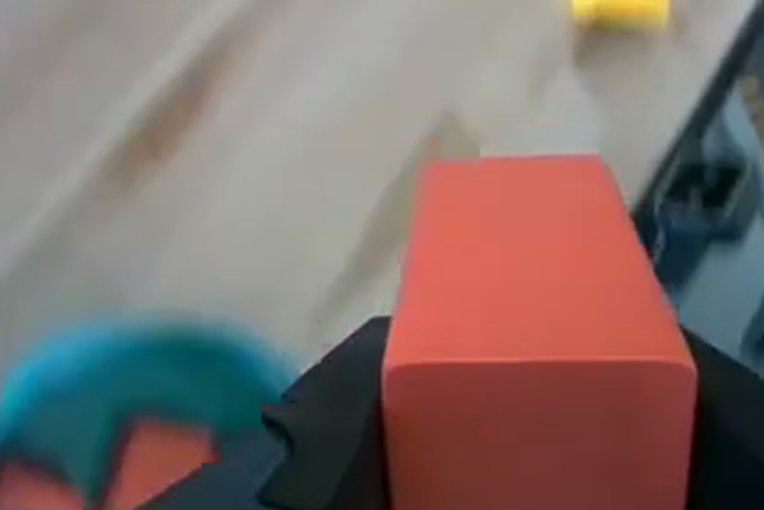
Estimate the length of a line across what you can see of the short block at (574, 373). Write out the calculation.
Real size ~ 3.0 cm
Edges: (382, 373), (695, 373)
Apparent size = 695 - 382 = 313 px
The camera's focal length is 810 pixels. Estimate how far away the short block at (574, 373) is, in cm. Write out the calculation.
Distance from the camera = focal length * real size / apparent size = 810 * 3.0 / 313 = 7.8 cm
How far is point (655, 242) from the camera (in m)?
0.439
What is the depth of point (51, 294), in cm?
26.1
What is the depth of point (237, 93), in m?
0.295
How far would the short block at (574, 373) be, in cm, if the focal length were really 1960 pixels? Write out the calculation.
Distance from the camera = focal length * real size / apparent size = 1960 * 3.0 / 313 = 18.8 cm
